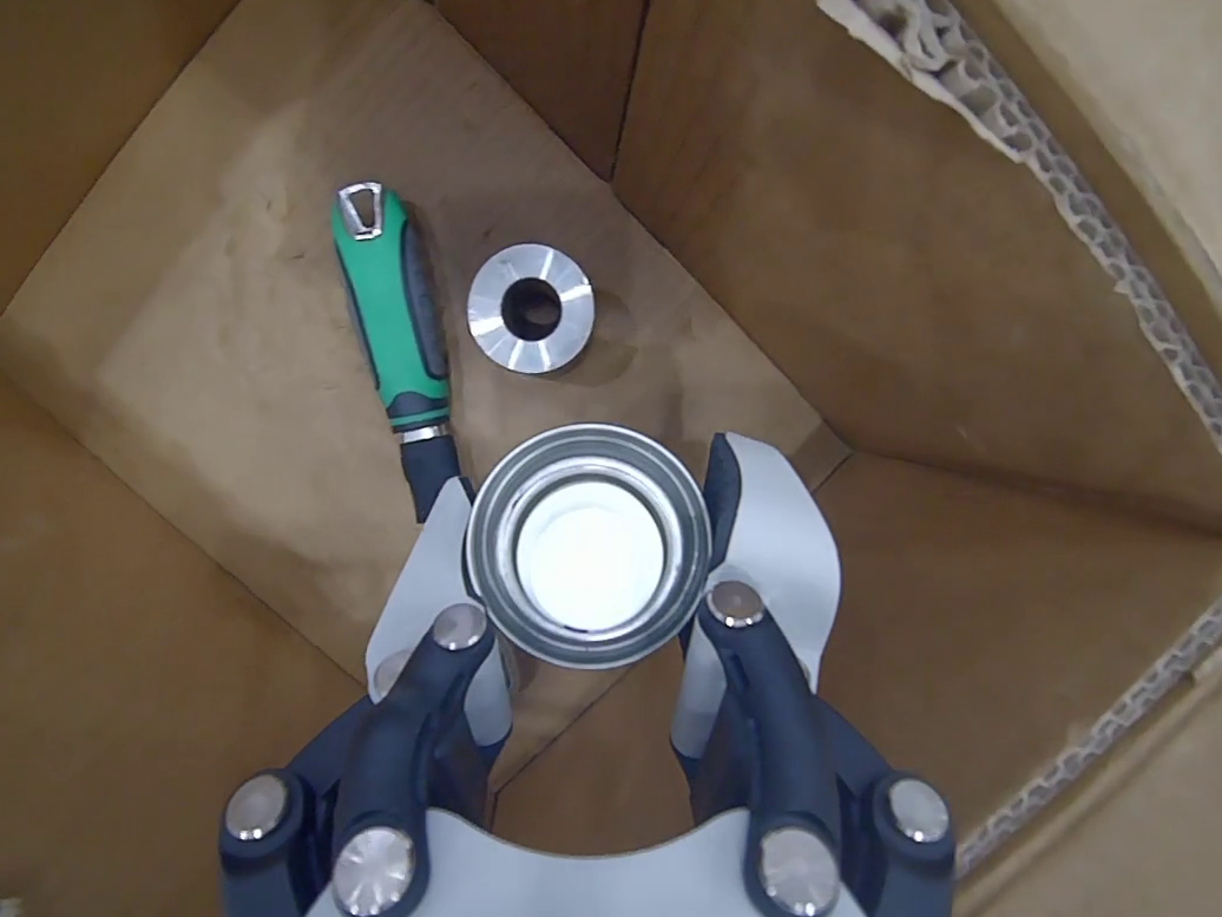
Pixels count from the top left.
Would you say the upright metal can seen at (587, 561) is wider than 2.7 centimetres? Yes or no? yes
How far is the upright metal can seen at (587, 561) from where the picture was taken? Close to 9.0 centimetres.
